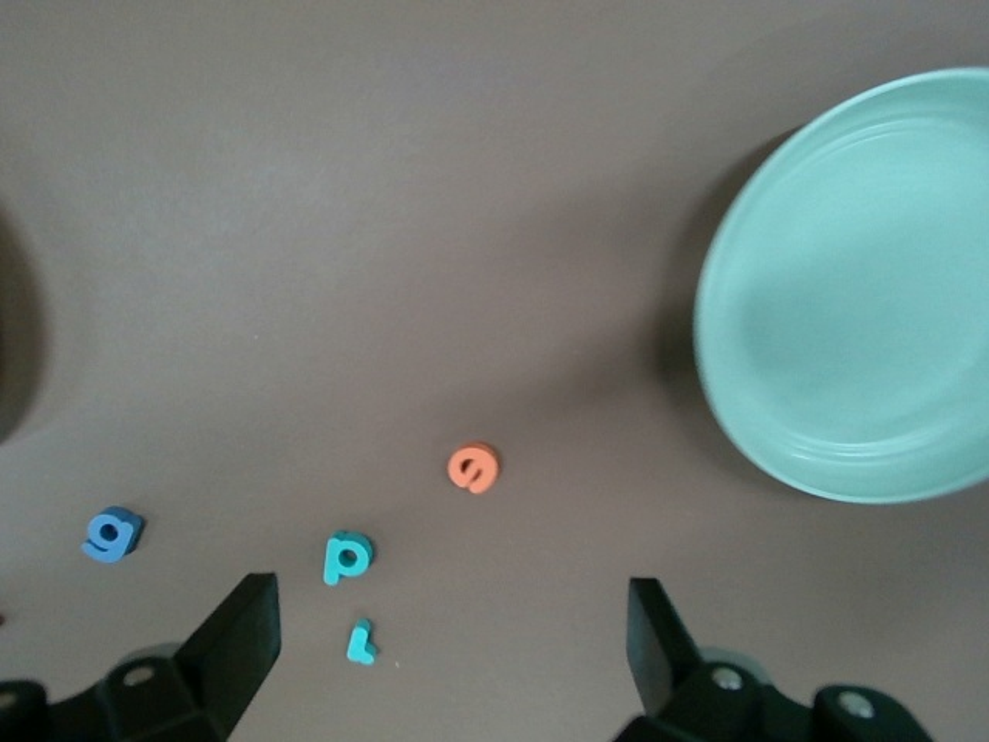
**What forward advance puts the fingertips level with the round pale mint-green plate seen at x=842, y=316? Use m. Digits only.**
0.138

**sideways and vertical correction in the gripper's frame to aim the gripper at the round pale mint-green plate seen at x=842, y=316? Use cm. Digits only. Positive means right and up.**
18.3, 7.2

